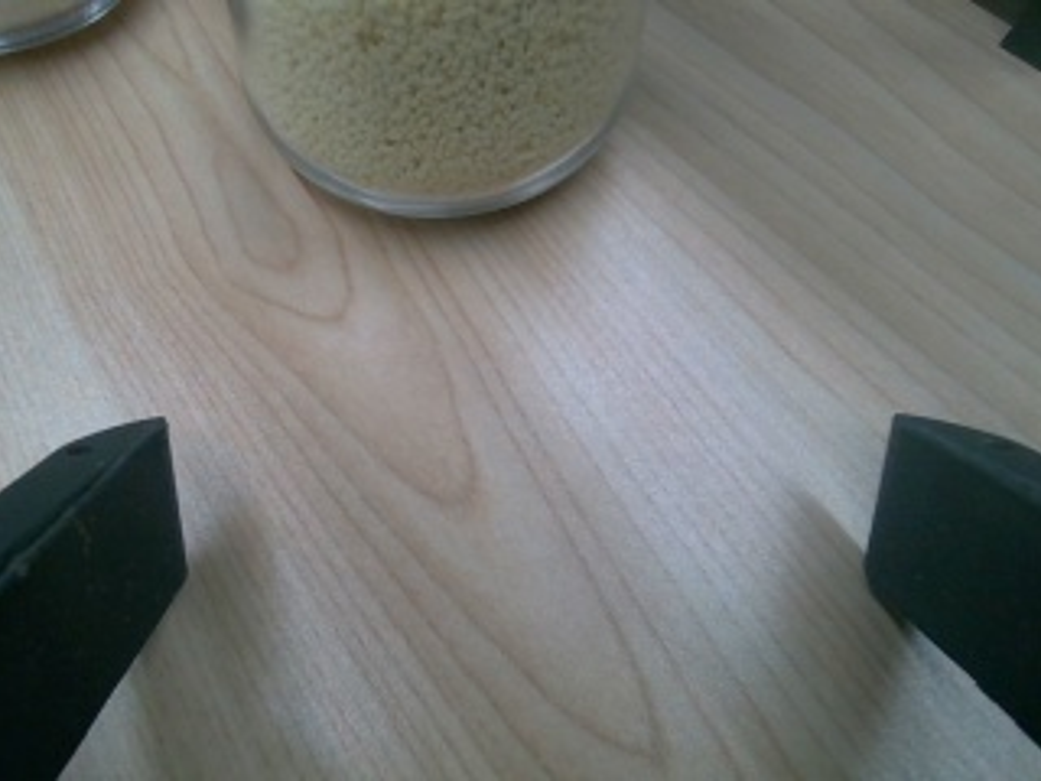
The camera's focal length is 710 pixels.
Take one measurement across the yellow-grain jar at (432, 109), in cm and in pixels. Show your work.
Real span ≈ 4.8 cm
Edges: (255, 109), (616, 109)
Span in the image = 616 - 255 = 361 px
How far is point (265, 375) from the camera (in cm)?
9.4
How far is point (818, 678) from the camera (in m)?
0.08
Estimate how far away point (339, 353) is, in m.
0.10
